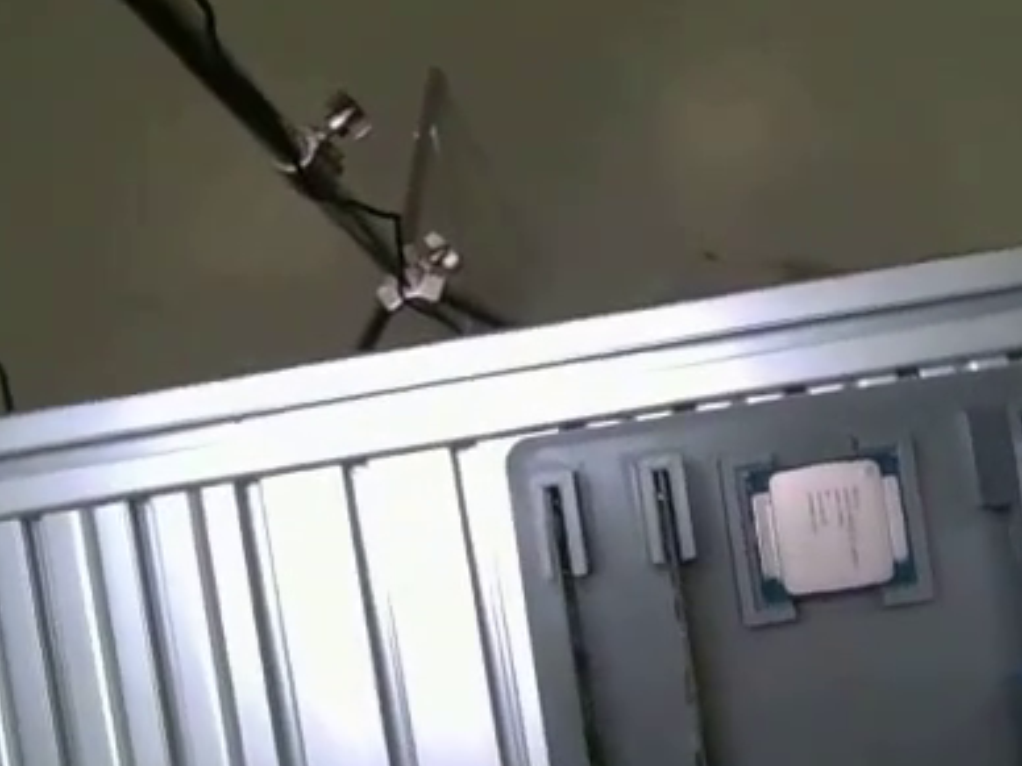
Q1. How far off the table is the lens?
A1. 14.4 inches

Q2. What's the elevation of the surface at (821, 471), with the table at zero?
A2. 0.9 inches

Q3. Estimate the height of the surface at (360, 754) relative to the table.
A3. 0.0 inches

